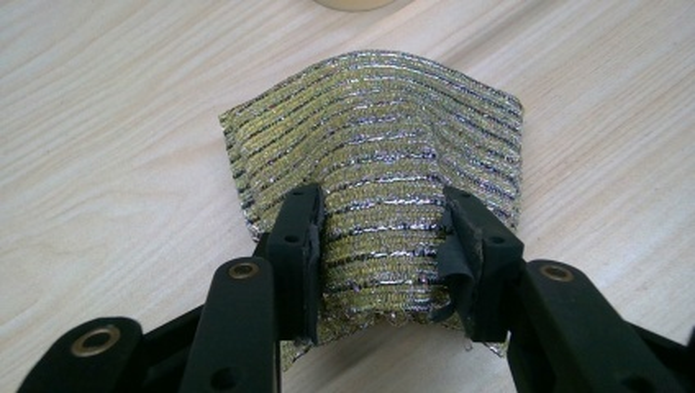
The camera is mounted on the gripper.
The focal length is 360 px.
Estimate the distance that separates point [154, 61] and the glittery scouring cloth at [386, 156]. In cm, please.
Around 14.8 cm, point to point.
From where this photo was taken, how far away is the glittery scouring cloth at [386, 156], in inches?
The camera is 4.0 in from the glittery scouring cloth at [386, 156].
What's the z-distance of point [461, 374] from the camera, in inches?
I'd estimate 5.0 in.
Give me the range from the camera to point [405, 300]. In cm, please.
Close to 8.6 cm.
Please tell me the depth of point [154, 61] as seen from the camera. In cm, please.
The camera is 18.1 cm from point [154, 61].
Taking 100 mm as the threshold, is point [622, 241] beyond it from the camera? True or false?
true
